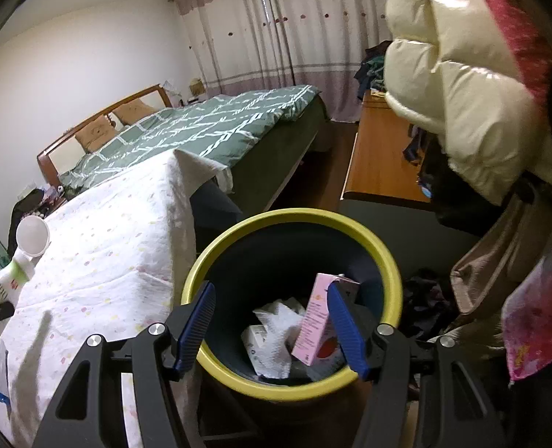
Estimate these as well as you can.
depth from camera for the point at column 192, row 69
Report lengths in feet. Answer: 9 ft
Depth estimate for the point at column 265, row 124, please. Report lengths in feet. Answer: 3 ft
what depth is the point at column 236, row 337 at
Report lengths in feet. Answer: 1 ft
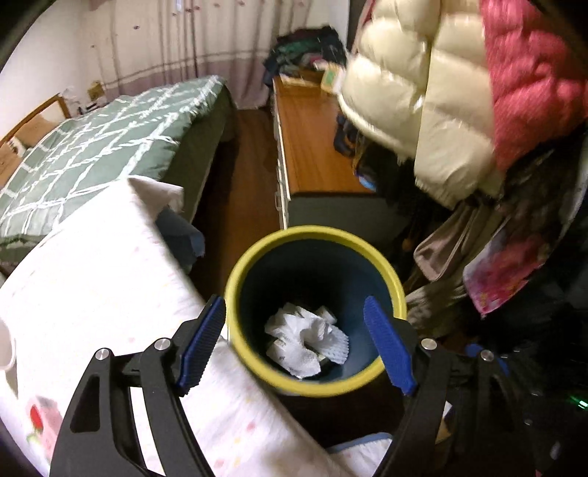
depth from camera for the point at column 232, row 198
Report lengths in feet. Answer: 5 ft
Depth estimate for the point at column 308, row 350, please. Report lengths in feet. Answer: 1 ft
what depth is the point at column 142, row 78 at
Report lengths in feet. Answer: 6 ft
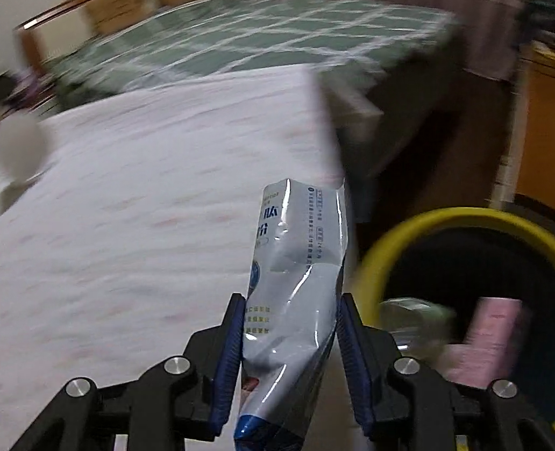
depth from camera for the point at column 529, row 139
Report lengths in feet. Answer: 2 ft
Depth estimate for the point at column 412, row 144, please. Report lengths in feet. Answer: 5 ft
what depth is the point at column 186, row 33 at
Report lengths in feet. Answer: 5 ft
